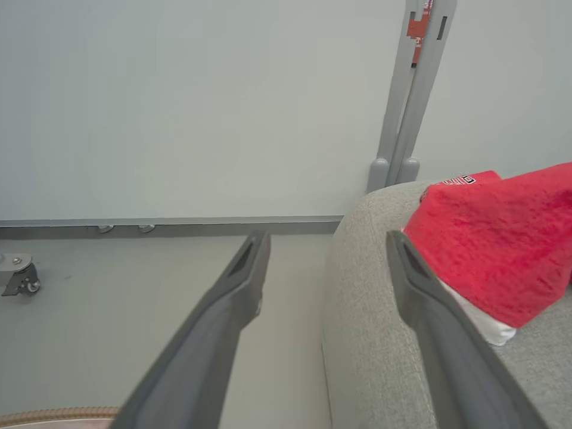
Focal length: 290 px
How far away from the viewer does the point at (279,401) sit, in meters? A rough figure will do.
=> In camera coordinates, the point at (279,401) has a depth of 0.47 meters.
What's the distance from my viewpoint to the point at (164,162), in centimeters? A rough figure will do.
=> The camera is separated from the point at (164,162) by 61 centimeters.
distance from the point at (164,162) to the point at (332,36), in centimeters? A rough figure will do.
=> The actual distance between the point at (164,162) and the point at (332,36) is close to 40 centimeters.
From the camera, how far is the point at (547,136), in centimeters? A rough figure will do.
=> In this image, the depth of the point at (547,136) is roughly 57 centimeters.
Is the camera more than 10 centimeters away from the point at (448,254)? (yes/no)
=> yes
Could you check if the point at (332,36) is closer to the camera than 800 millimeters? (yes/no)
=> yes
